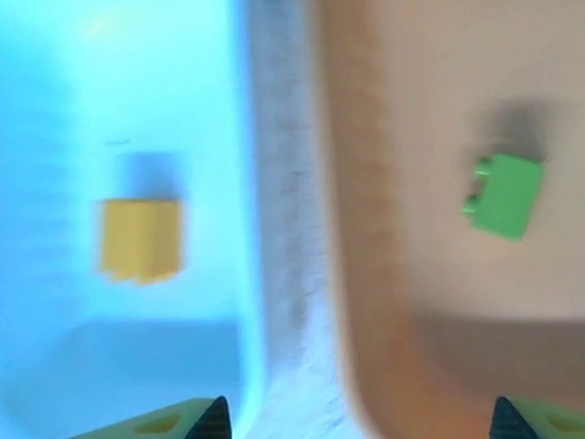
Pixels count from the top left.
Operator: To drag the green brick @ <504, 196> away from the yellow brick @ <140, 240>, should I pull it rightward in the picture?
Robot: yes
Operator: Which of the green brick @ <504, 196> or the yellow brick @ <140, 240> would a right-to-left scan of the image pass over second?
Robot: the yellow brick
